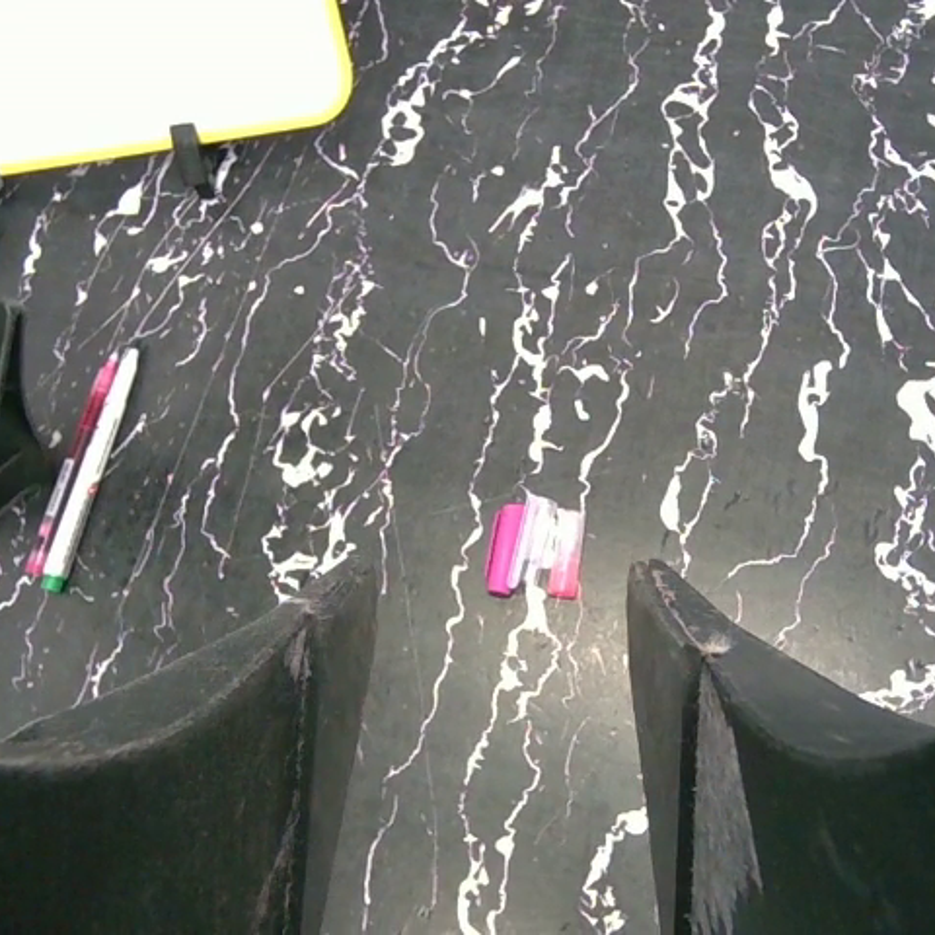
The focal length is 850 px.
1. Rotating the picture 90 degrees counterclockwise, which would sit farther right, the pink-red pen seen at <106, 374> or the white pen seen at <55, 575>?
The white pen.
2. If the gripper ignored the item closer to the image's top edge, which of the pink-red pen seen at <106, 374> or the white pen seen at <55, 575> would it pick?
The white pen.
